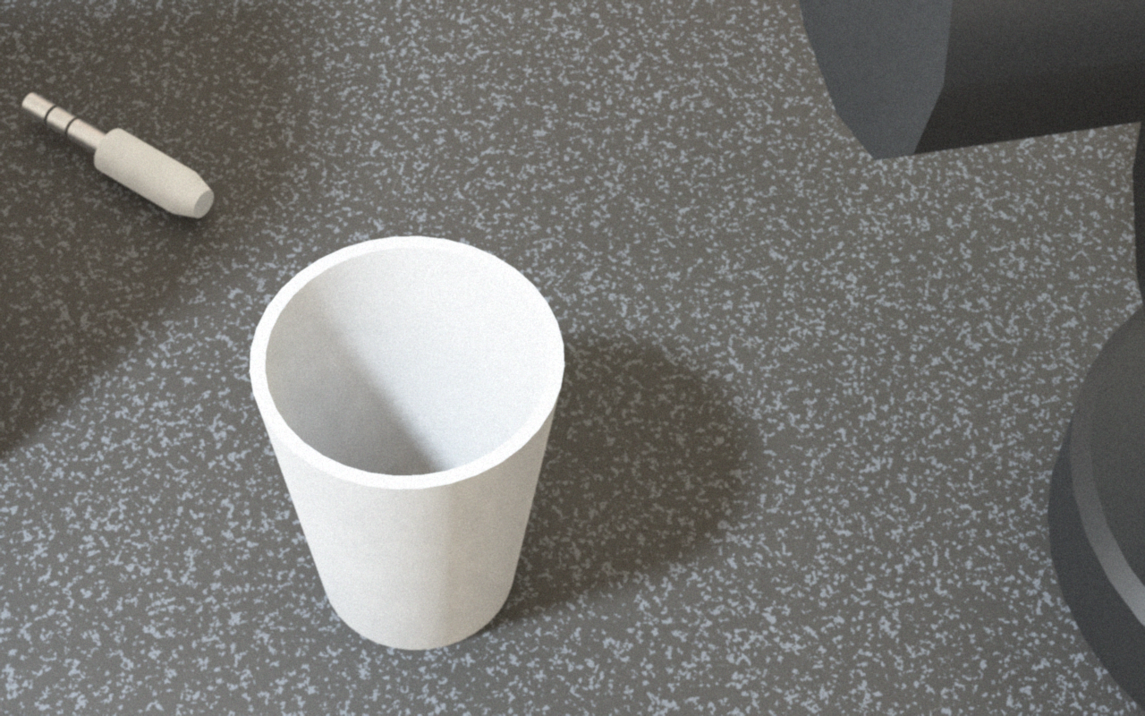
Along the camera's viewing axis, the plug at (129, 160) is 60.8 centimetres out.
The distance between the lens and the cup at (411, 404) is 53.7 centimetres.
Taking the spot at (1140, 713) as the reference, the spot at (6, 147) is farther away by 9.4 centimetres.
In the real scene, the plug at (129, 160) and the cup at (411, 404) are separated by 12.5 centimetres, point to point.
